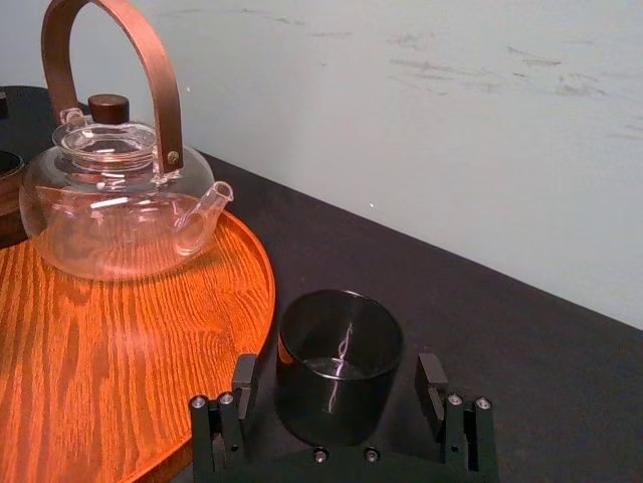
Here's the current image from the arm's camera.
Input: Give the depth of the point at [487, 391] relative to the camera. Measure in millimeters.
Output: 254
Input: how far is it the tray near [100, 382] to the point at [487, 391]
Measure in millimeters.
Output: 235
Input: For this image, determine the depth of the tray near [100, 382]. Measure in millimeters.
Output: 222
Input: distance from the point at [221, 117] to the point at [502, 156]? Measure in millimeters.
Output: 347
